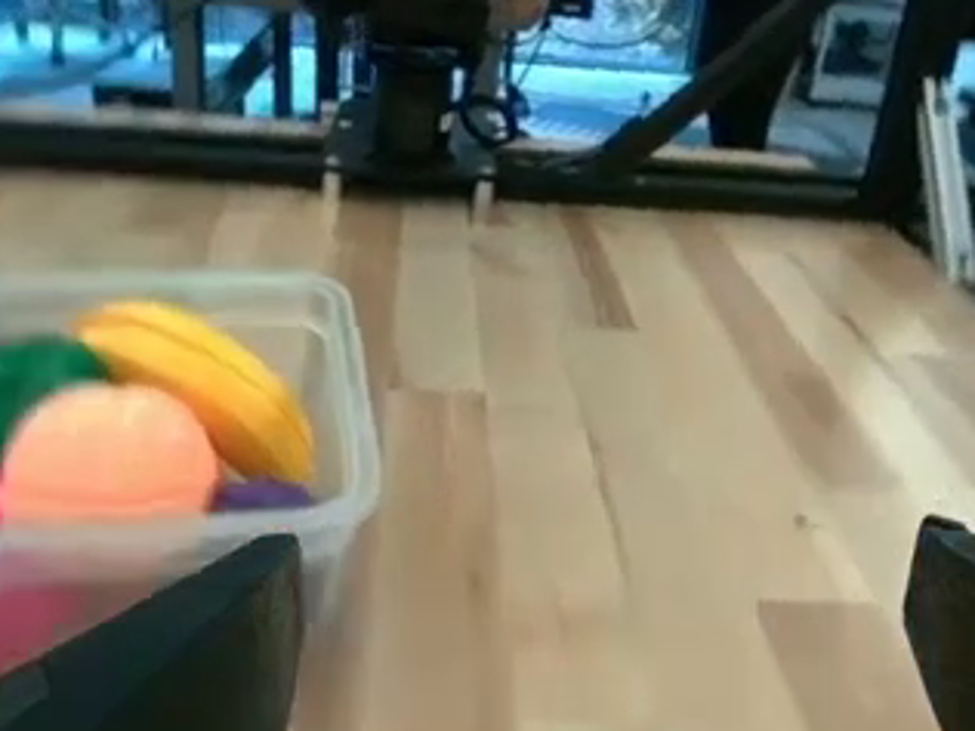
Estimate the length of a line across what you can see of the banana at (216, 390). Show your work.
True size ≈ 8.7 cm
Opposite edges: (107, 305), (314, 466)
Size in pixels = √((314 - 107)² + (466 - 305)²) = 262 px
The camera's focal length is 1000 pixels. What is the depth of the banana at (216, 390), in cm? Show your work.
Distance from the camera = focal length · true size / size in pixels = 1000 · 8.7 / 262 = 33.2 cm
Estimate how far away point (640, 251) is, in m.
0.66
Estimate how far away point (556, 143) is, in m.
0.80
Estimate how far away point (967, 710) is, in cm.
9.3
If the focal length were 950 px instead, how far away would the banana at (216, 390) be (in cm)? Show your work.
Distance from the camera = focal length · true size / size in pixels = 950 · 8.7 / 262 = 31.5 cm
